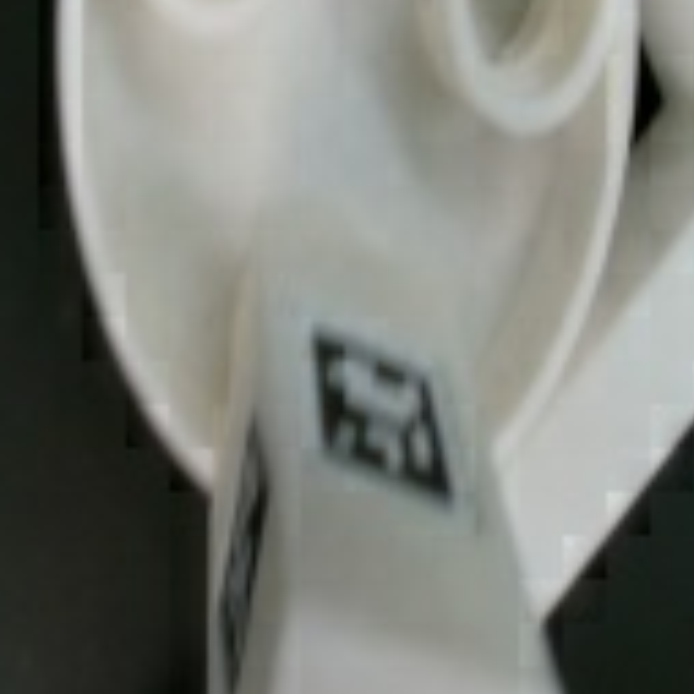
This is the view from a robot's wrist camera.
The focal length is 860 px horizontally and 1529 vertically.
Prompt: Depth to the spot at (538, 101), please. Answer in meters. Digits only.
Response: 0.156

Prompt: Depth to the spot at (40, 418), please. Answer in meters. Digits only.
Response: 0.176

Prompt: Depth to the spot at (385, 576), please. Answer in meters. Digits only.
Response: 0.108

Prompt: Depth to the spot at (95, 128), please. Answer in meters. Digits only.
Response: 0.152

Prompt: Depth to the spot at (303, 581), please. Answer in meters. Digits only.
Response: 0.102

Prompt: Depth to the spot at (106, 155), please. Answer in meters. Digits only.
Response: 0.155

